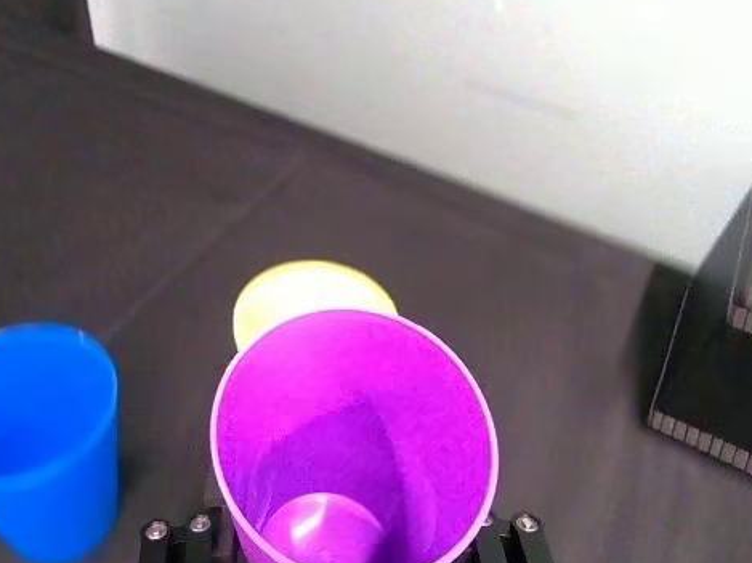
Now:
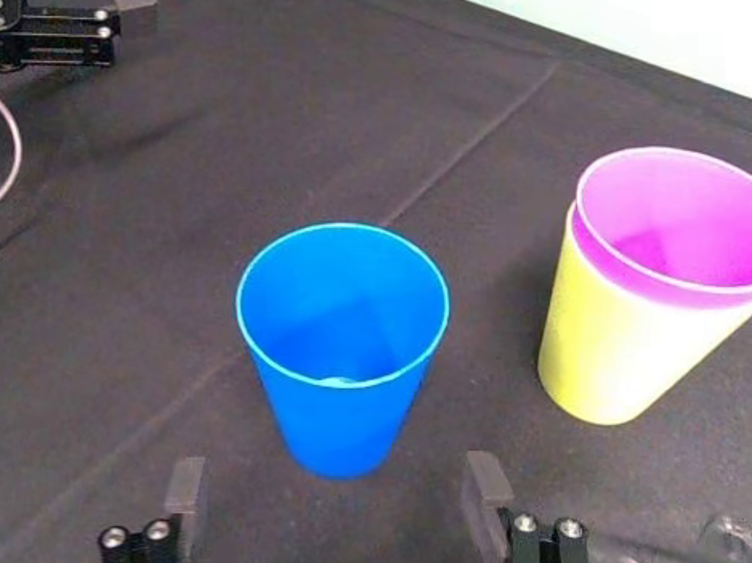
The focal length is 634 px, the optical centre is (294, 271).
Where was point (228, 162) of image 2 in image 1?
out of view
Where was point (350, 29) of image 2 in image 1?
[120, 125]
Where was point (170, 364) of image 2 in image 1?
out of view
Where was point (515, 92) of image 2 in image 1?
[264, 182]
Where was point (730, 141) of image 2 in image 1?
[437, 222]
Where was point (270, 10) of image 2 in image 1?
[45, 106]
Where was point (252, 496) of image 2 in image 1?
out of view
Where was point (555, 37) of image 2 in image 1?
[305, 132]
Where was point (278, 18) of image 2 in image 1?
[51, 114]
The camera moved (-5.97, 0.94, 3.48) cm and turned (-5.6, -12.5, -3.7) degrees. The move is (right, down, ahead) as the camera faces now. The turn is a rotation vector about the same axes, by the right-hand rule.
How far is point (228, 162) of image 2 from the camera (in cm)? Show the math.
Same point in image 1: out of view, so can't triangulate
Depth by eye ≈ 36.8 cm
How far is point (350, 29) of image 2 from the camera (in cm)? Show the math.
Same point in image 1: (120, 125)
Lens distortion: small
Without the rotation = (120, 125) rotated by (5.6, 12.5, 3.7) degrees = (271, 57)
Shift in x = 271 - 350 = -79 px
Pixels from centre = 271 - 294 = -23 px
Depth = (focal length * move right - pixels from centre * move ahead) / shift = (634 * (-5.97) - (-23) * 3.48) / (-79) = (-3784.98 - (-80.04)) / (-79) = -3704.94 / (-79) = 46.9 cm
